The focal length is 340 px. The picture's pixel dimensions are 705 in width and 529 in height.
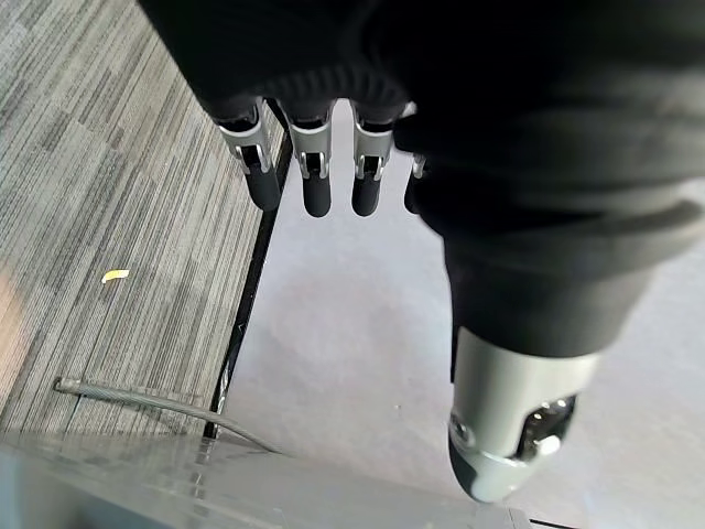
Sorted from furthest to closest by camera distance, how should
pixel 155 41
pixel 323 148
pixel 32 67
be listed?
pixel 155 41 → pixel 32 67 → pixel 323 148

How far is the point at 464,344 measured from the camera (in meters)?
0.082

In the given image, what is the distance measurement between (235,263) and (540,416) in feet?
3.214

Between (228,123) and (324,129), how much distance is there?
0.040 meters

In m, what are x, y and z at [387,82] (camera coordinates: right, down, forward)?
(0.006, -0.041, 0.069)

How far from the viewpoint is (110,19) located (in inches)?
26.38

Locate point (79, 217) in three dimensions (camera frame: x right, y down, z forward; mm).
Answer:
(-507, -124, 627)

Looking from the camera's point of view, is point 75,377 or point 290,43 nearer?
point 290,43

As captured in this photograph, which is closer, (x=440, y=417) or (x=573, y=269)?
(x=573, y=269)

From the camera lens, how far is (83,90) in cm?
63.0

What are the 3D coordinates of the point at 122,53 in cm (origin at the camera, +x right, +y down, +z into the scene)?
(-47.8, -47.2, 69.5)

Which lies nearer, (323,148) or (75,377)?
(323,148)

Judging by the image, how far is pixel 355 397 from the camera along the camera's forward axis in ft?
2.684

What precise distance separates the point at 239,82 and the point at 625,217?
0.264 ft

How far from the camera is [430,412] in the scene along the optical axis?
0.762 meters

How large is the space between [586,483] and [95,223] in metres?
1.046

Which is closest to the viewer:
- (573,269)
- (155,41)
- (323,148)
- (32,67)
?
(573,269)

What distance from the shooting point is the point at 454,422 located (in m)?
0.107

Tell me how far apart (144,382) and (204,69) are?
2.680 ft

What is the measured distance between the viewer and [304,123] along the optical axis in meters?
0.134

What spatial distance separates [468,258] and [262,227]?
1.084 metres

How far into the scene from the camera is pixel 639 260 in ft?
0.178

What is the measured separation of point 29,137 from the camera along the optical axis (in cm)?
55.6
